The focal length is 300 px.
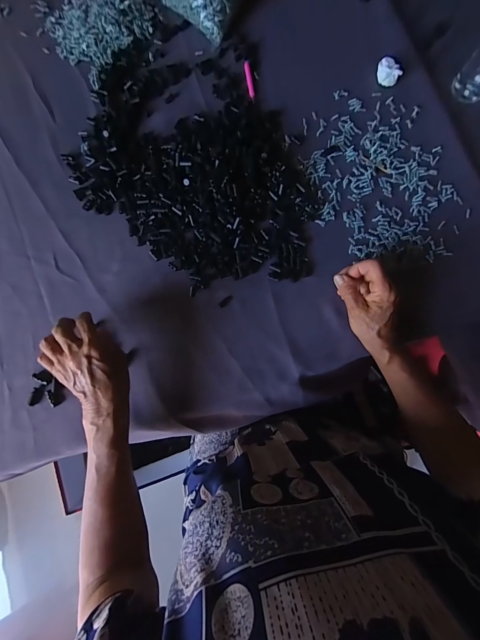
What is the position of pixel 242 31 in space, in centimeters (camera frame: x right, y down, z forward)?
(0.4, -48.5, 51.0)

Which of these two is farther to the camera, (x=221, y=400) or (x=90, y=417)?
(x=221, y=400)

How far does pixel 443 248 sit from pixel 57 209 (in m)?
0.590

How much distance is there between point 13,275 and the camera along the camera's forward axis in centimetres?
45.0

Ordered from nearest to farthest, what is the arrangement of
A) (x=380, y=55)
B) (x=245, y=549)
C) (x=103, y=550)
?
(x=245, y=549) < (x=103, y=550) < (x=380, y=55)

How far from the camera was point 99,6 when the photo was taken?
49.6 cm

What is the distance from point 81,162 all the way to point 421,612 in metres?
0.617

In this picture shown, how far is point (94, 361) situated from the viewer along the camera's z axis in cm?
34.1

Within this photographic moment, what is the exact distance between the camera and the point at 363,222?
465 millimetres

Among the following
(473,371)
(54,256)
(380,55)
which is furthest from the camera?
(473,371)

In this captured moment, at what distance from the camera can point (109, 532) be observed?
0.324 meters

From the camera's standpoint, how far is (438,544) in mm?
212

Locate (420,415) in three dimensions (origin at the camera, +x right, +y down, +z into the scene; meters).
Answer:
(0.226, 0.120, 0.378)

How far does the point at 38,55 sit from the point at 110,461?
0.658m

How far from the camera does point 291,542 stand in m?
0.222

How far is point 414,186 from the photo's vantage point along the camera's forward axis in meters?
0.476

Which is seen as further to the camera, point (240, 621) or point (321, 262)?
point (321, 262)

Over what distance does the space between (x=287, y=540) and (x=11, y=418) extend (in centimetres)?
40.3

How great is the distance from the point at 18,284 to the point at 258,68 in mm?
518

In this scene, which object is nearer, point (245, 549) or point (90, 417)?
point (245, 549)

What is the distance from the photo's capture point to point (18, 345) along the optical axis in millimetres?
433

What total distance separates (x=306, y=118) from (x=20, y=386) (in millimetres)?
598

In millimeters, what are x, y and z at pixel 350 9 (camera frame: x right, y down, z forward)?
(192, -538, 527)
